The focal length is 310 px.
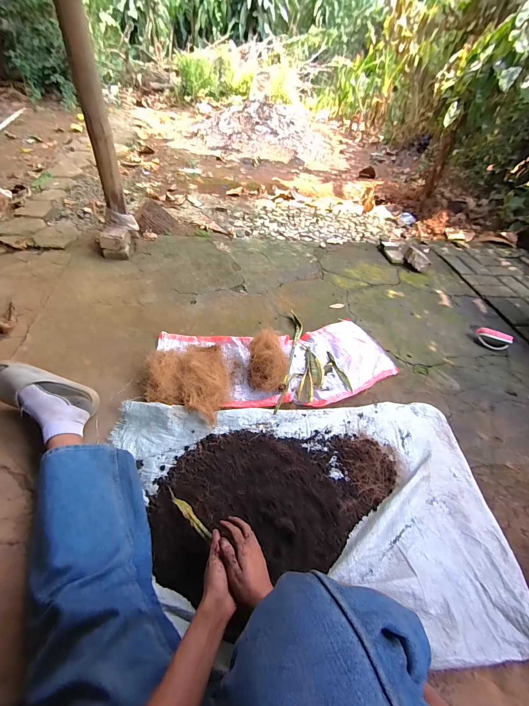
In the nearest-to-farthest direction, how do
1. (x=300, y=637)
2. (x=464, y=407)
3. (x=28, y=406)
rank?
(x=300, y=637)
(x=28, y=406)
(x=464, y=407)

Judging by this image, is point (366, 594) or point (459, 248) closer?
point (366, 594)

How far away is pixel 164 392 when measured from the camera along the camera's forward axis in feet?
2.646

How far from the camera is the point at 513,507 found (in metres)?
0.753

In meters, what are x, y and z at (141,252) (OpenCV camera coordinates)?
(-0.600, -0.491, 1.519)

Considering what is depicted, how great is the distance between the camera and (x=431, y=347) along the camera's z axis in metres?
1.218

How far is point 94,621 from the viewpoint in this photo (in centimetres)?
42.8

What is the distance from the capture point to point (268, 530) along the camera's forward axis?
630 millimetres

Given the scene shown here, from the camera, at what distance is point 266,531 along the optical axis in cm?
62.9

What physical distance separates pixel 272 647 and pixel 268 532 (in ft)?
1.591

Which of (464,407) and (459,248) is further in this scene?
(459,248)

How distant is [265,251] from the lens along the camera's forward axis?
5.431 feet

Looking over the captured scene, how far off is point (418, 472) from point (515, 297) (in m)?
1.355

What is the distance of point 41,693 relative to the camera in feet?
1.287

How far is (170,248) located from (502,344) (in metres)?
1.556

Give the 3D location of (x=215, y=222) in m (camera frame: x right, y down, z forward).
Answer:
(-0.302, -0.809, 1.934)

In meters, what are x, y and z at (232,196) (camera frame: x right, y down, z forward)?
(-0.247, -1.212, 2.418)

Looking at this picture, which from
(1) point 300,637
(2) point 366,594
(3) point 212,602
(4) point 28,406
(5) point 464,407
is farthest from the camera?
(5) point 464,407

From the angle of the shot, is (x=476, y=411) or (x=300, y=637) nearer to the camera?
(x=300, y=637)

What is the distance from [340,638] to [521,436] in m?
1.010

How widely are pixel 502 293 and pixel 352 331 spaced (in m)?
1.092

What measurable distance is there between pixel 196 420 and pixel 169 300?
603mm

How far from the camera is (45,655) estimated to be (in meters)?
0.404
